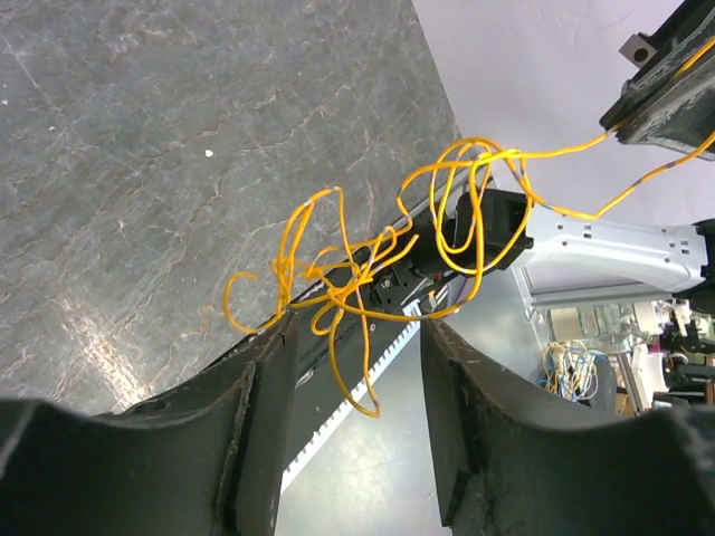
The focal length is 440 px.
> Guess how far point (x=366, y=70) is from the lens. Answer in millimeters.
It's about 552 millimeters away.
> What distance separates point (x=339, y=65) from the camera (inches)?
Maybe 20.2 inches.
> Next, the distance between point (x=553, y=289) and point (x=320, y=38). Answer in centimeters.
Somewhere around 59.5 centimeters.
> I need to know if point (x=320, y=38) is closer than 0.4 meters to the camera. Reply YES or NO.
NO
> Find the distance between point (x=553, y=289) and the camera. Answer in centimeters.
81.3 centimeters.
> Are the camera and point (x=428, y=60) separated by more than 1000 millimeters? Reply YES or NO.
NO
